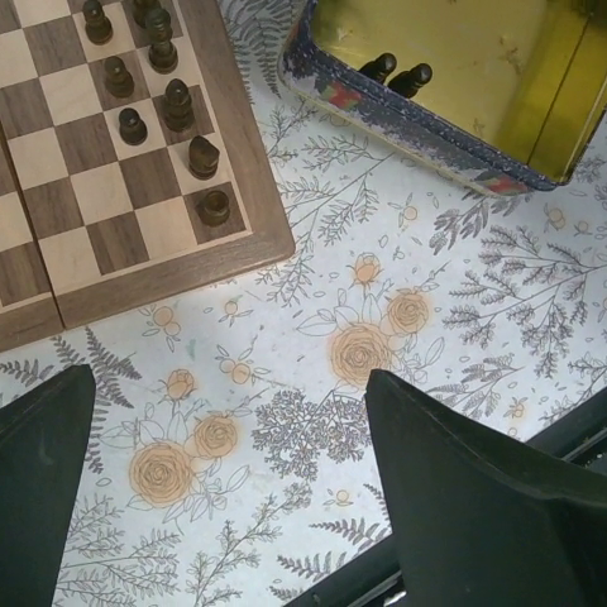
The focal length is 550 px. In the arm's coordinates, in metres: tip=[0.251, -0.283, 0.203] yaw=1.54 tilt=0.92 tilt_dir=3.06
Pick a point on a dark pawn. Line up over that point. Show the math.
Dark pawn: pixel (417, 79)
Spot straight below the gripper: (214, 354)
Error right in the image ≈ 0.119 m
Error up in the image ≈ 0.164 m
Image right, in the arm's axes = (cos(yaw), sin(yaw)) = (cos(1.54), sin(1.54)) = (0.031, 1.000)
Image up, in the arm's axes = (-sin(yaw), cos(yaw)) = (-1.000, 0.031)
Move = error right · image right + error up · image up = 0.119 · (0.031, 1.000) + 0.164 · (-1.000, 0.031) = (-0.160, 0.124) m
Goal = tip + move = (0.251, -0.283) + (-0.160, 0.124) = (0.091, -0.159) m
Length of the move = √((-0.160)² + 0.124²) = 0.202 m
Lined up already (within 0.02 m)? 0.202 ≥ 0.02, so no
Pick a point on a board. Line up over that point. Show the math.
Board: pixel (46, 214)
Spot straight below the gripper: (214, 354)
Error right in the image ≈ -0.099 m
Error up in the image ≈ 0.082 m
Image right, in the arm's axes = (cos(yaw), sin(yaw)) = (cos(1.54), sin(1.54)) = (0.031, 1.000)
Image up, in the arm's axes = (-sin(yaw), cos(yaw)) = (-1.000, 0.031)
Move = error right · image right + error up · image up = -0.099 · (0.031, 1.000) + 0.082 · (-1.000, 0.031) = (-0.085, -0.096) m
Goal = tip + move = (0.251, -0.283) + (-0.085, -0.096) = (0.166, -0.379) m
Length of the move = √((-0.085)² + (-0.096)²) = 0.128 m
Lined up already (within 0.02 m)? 0.128 ≥ 0.02, so no
